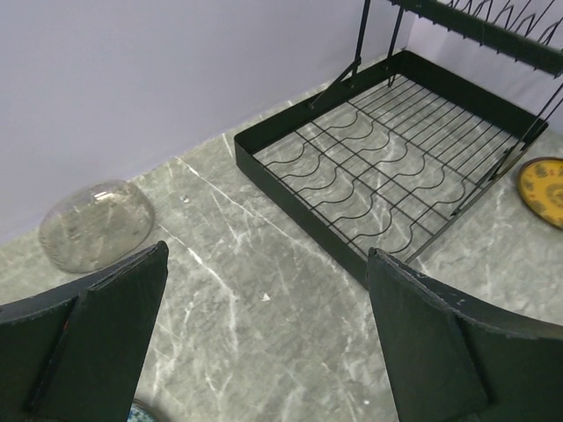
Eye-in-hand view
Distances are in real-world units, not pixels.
Report the point-to-point distance between the spot at pixel (x=319, y=37) and the spot at pixel (x=416, y=94).

about 21.1 centimeters

Quick one: the spot at pixel (x=195, y=364) or the spot at pixel (x=373, y=215), which is farther out from the camera?

the spot at pixel (x=373, y=215)

Estimate depth: the spot at pixel (x=416, y=94).

about 65.0 centimeters

I need the actual distance from the spot at pixel (x=435, y=325) to the spot at pixel (x=373, y=215), not the on-screen one.

about 41.3 centimeters

